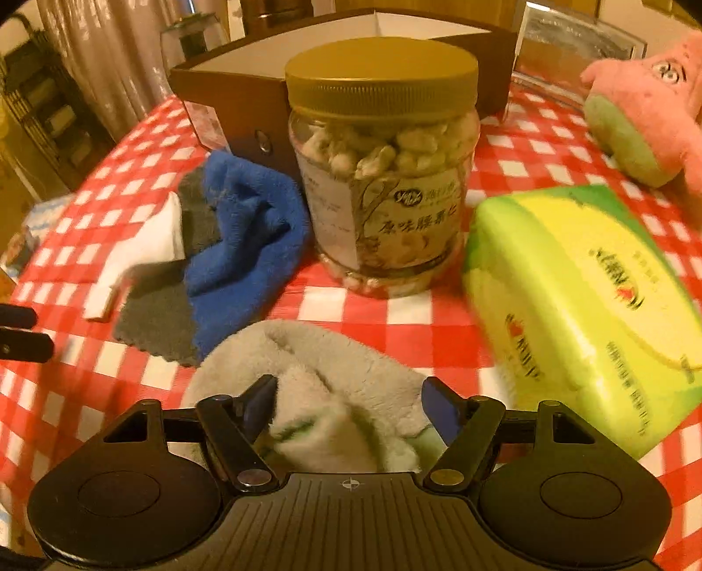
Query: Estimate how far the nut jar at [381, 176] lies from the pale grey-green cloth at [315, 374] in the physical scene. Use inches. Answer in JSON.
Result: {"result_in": 3.5}
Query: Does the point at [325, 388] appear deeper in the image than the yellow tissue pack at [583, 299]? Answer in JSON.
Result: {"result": true}
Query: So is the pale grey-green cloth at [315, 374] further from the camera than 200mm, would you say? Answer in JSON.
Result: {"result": false}
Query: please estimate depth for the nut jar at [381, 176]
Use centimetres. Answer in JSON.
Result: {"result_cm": 13.3}
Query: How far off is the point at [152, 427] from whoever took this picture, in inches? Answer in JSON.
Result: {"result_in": 2.7}
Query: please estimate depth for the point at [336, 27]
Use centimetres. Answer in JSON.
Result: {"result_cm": 35.4}
